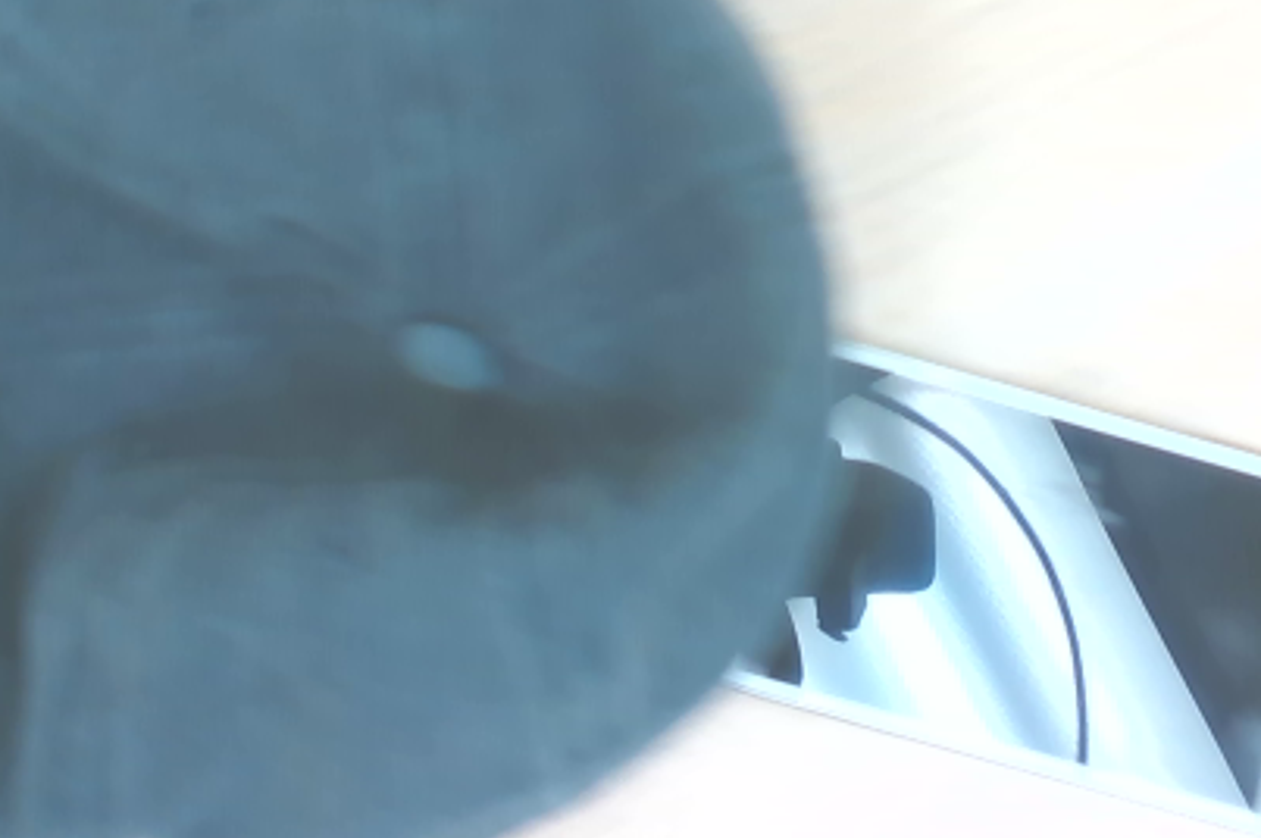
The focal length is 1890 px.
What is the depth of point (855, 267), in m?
0.355
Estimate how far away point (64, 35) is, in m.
0.294
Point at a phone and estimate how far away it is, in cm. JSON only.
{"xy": [1087, 595], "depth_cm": 35.2}
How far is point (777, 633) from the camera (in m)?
0.346
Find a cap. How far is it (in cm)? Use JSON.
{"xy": [251, 289], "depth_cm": 33.9}
